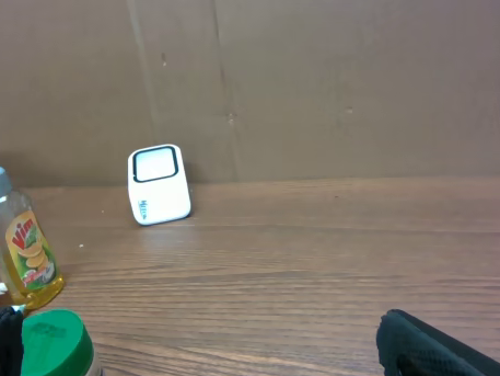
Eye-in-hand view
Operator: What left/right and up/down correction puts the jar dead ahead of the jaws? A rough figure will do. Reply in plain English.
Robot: Getting the TCP in line with the jar takes 10 cm to the left and 12 cm down.
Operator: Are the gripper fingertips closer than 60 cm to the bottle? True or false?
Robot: true
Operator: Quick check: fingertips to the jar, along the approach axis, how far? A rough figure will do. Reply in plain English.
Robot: Only counting the approach direction, the jar is forward of the fingertip plane by 10 cm.
